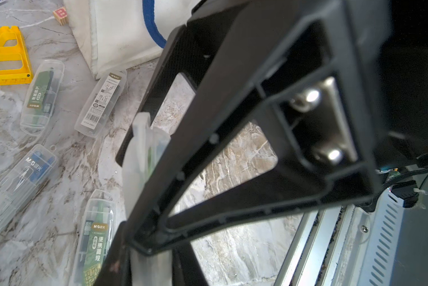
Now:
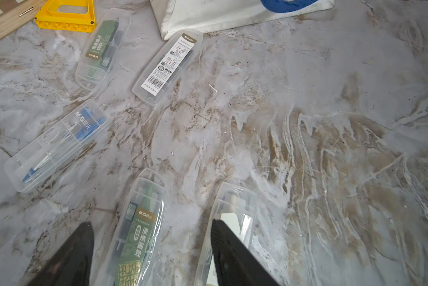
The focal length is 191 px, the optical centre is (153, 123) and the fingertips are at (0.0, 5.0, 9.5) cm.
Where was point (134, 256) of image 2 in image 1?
[95, 261]
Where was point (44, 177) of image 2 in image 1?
[6, 221]
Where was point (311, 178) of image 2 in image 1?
[218, 164]
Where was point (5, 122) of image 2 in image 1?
out of view
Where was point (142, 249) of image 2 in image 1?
[100, 254]
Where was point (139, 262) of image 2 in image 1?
[99, 264]
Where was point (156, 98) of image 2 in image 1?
[95, 131]
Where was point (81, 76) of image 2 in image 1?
[25, 125]
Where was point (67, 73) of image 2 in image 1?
[12, 124]
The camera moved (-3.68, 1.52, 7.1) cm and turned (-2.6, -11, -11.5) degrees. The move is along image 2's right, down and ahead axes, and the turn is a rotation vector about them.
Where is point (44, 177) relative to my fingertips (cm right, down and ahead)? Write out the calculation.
Same point in image 1: (6, 221)
Lens distortion: small
Without the rotation = (6, 221) rotated by (2.6, 11, 11.5) degrees = (46, 176)
Parallax in x = 46 - 44 = 2 px, too small to triangulate
Depth ≈ 21.6 cm
Right of the camera ≈ -12.4 cm
Down from the camera ≈ 5.7 cm
Offset = (right, down, depth) - fingertips = (-12.4, 5.7, 21.6) - (0.0, 5.0, 9.5) = (-12.4, 0.7, 12.1) cm
Between the fingers? no
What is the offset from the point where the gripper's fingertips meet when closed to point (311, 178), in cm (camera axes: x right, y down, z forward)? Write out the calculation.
Same point in image 1: (218, 164)
Lens distortion: small
Without the rotation = (218, 164) rotated by (2.6, 11, 11.5) degrees = (251, 175)
Parallax in x = 251 - 311 = -60 px
Pixels from centre = 251 - 153 = 98 px
Depth = (focal length × move right - pixels from centre × move ahead) / parallax = (191 × (-3.68) - 98 × 7.1) / (-60) = (-702.88 - 695.8) / (-60) = -1398.68 / (-60) = 23.3 cm
Right of the camera ≈ 19.3 cm
Down from the camera ≈ 6.3 cm
Offset = (right, down, depth) - fingertips = (19.3, 6.3, 23.3) - (0.0, 5.0, 9.5) = (19.3, 1.3, 13.8) cm
Between the fingers? no
